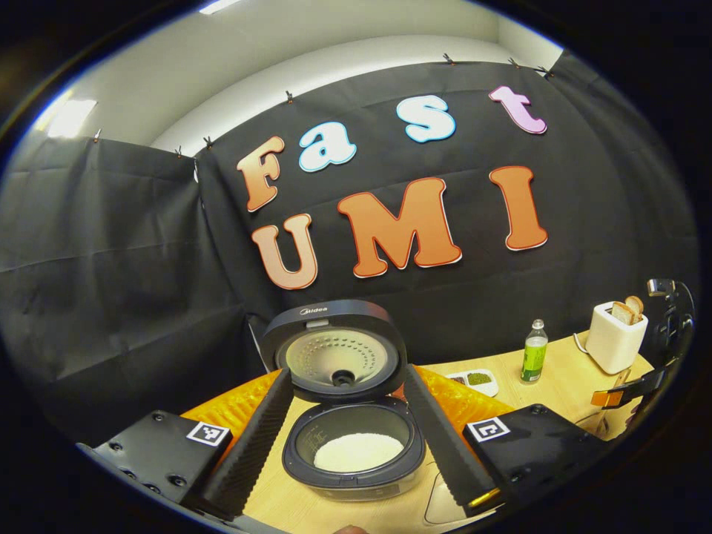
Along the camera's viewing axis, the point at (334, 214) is 83.1 cm out.
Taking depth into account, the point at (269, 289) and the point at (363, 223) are 61.1 cm apart.
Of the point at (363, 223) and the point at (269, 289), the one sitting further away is the point at (269, 289).
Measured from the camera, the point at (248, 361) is 102.7 cm away.
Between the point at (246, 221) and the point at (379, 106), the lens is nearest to the point at (379, 106).
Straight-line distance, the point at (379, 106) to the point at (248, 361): 143.0 cm.
